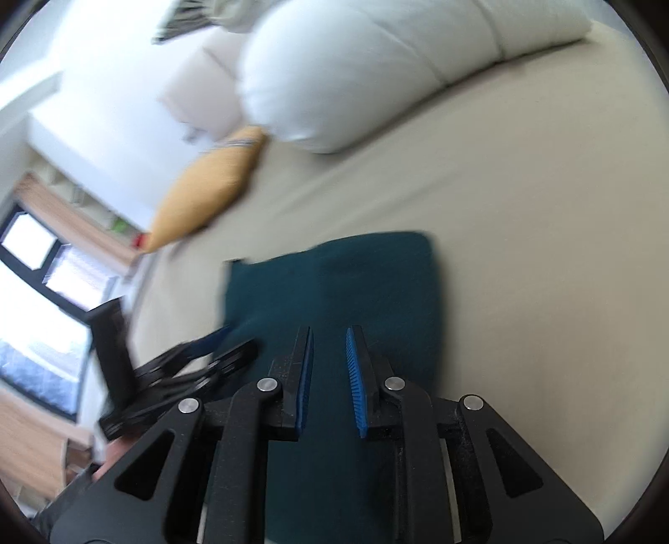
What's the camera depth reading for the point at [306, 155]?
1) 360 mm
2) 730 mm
1)

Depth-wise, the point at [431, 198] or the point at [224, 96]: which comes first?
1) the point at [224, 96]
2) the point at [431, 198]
2)

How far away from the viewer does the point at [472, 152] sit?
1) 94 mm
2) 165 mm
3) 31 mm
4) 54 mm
2)

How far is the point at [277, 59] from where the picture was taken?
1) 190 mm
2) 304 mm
1)

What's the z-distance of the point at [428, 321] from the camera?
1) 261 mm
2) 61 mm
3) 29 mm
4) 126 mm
4)

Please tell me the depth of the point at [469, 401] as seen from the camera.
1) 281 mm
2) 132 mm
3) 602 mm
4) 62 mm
4)

